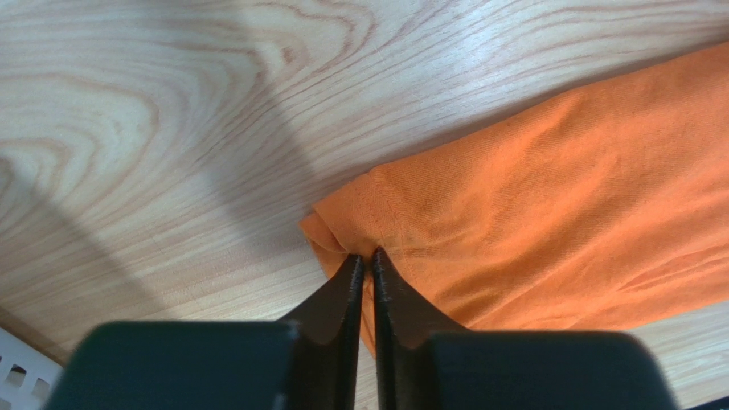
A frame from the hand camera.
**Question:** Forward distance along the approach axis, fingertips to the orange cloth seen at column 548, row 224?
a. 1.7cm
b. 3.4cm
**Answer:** a

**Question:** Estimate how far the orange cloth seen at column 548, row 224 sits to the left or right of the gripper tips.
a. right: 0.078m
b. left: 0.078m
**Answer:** a

